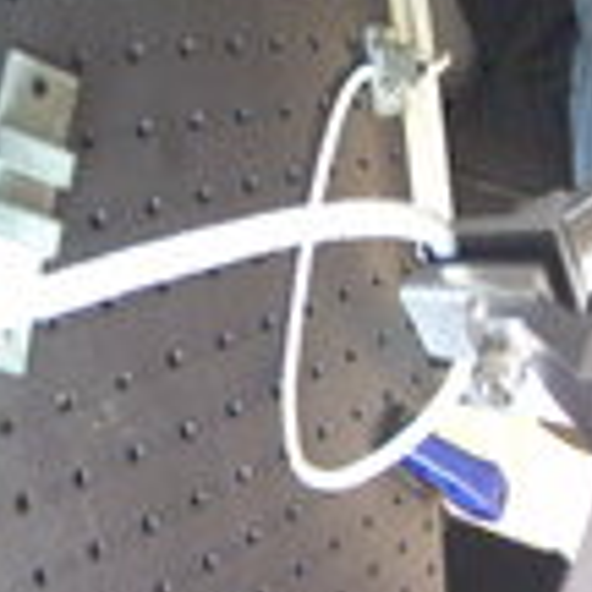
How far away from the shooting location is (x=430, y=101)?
1.144 feet

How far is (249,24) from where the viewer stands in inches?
10.12

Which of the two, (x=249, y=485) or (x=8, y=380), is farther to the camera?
(x=249, y=485)

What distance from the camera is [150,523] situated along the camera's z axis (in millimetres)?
235

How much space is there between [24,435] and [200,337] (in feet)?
0.263

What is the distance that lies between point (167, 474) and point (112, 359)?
0.147ft

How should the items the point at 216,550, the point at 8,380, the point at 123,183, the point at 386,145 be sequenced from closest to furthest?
the point at 8,380
the point at 123,183
the point at 216,550
the point at 386,145

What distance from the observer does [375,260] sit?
31.0 centimetres

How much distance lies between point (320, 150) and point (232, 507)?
0.135 meters

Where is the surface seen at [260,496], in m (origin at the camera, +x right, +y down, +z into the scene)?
(-0.017, 0.070, 0.267)

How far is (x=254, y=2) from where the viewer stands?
25.9 centimetres

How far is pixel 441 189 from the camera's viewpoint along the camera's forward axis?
1.167 feet

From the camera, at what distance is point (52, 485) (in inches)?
8.17

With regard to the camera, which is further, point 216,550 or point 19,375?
point 216,550

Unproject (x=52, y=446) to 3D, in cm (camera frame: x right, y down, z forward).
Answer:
(-9.3, 4.3, 20.8)

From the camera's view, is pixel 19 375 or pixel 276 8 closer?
pixel 19 375

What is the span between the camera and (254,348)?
10.38 inches

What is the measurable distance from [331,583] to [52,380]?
0.169m

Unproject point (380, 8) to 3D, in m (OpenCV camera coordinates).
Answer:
(0.047, -0.121, 0.309)

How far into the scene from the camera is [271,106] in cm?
26.6

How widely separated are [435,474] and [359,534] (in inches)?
1.91

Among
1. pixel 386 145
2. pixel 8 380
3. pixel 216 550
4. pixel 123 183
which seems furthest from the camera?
pixel 386 145

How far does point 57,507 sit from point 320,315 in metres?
0.142
